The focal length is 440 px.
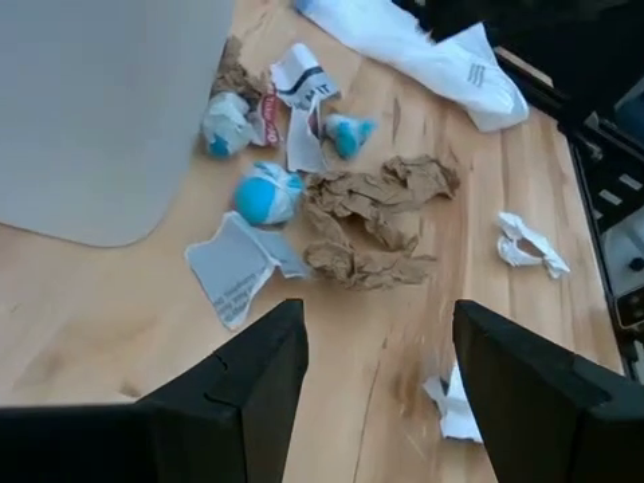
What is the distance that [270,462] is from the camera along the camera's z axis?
0.249ft

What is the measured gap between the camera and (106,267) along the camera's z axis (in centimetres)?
27.2

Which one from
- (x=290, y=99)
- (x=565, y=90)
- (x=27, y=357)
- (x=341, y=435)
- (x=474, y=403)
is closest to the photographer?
(x=474, y=403)

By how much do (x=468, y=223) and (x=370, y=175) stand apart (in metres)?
0.13

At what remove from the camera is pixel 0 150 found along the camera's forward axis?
8.48 inches

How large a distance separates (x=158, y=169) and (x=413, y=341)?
0.718ft

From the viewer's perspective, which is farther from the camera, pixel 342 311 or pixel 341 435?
pixel 342 311

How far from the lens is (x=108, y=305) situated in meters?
0.26

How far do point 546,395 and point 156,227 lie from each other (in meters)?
0.28

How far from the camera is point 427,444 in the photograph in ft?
0.94

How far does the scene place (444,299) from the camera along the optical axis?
374mm

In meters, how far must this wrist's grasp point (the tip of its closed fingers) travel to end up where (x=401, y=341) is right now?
0.23

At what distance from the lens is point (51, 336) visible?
23.8 cm

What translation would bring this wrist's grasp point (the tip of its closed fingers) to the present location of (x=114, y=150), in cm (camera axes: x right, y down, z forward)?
(-11.7, -6.5, 11.0)

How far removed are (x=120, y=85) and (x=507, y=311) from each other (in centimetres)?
36.0

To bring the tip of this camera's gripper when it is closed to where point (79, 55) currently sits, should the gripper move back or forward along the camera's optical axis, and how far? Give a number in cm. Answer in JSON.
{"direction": "forward", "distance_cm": 6.6}

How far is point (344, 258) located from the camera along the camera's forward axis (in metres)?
0.30

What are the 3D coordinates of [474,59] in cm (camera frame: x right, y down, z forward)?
(22.1, -26.4, 62.1)

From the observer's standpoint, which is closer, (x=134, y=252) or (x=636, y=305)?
(x=134, y=252)

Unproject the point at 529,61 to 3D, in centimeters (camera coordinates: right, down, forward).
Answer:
(39.1, -34.0, 80.0)

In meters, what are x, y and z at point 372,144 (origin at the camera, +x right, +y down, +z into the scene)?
(0.054, -0.104, 0.466)

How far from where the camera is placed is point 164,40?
178 mm

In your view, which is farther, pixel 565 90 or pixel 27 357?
pixel 565 90

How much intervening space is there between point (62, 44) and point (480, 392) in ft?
0.62

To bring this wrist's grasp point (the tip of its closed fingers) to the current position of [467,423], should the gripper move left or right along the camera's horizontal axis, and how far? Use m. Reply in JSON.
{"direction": "right", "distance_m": 0.086}

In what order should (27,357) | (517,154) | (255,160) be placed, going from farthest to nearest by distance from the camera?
(517,154)
(255,160)
(27,357)

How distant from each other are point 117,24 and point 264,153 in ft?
0.74
